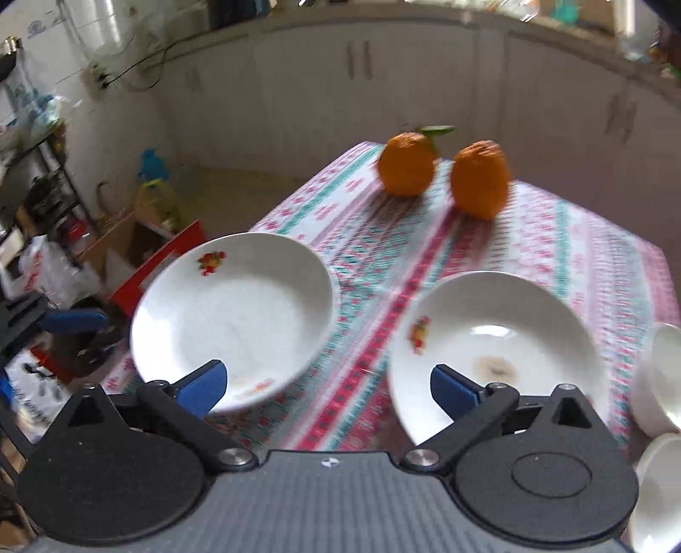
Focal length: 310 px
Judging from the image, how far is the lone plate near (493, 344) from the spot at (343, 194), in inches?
10.5 inches

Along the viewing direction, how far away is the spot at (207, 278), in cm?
30.2 centimeters

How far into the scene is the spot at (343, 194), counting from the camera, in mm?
403 millimeters

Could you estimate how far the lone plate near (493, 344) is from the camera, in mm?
242 millimeters

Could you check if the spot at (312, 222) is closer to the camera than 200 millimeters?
no

